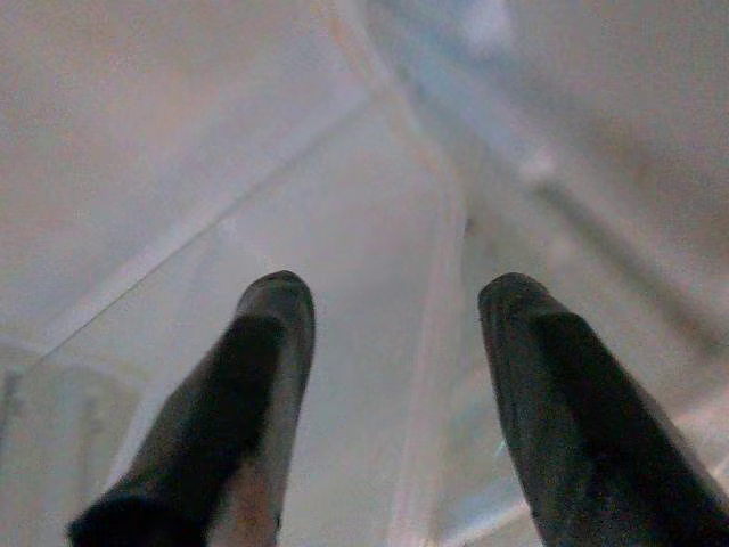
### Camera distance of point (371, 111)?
Depth: 0.261 metres.

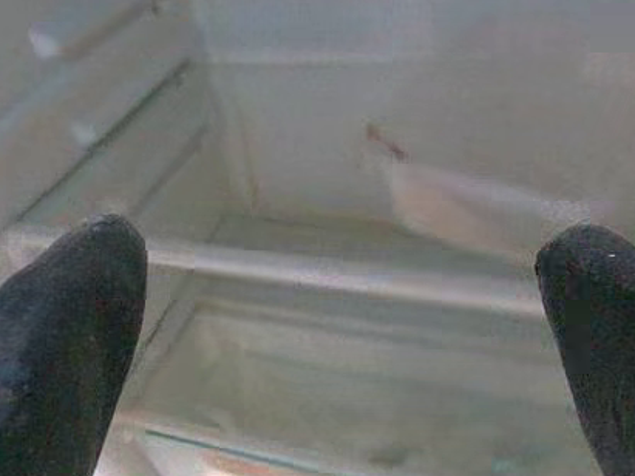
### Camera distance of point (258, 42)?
Depth: 0.468 metres.

